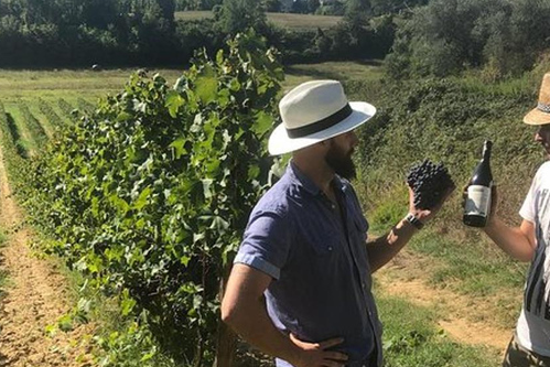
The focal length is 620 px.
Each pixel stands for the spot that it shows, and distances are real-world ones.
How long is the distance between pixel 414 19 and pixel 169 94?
28030mm

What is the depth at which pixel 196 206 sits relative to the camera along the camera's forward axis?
4.04m

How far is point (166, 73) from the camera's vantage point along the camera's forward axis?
6788 centimetres

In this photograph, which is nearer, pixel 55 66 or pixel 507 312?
pixel 507 312

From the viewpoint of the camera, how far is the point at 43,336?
714 centimetres

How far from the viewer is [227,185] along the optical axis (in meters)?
3.91

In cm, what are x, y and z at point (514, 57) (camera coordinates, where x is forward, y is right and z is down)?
(2290, 899, -473)

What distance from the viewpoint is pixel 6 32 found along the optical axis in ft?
254

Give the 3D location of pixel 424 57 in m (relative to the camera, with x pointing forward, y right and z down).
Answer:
(28.50, 6.95, -5.81)

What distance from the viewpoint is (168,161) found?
4921mm

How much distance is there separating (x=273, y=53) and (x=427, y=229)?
302 inches

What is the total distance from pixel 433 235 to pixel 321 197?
8858 mm

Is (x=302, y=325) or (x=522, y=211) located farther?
(x=522, y=211)

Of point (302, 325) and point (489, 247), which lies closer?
point (302, 325)

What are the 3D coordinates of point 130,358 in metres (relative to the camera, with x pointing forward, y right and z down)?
(5.13, -1.19, 1.45)

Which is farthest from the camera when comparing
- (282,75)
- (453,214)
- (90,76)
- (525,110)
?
(90,76)

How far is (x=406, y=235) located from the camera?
2845mm

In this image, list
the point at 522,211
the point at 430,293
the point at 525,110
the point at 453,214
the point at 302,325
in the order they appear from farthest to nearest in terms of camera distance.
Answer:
the point at 525,110, the point at 453,214, the point at 430,293, the point at 522,211, the point at 302,325

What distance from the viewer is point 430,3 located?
1170 inches

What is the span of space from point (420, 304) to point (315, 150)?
5971 millimetres

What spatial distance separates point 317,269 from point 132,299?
3.12m

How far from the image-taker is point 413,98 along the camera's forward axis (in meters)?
19.3

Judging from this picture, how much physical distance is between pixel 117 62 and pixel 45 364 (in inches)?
2975
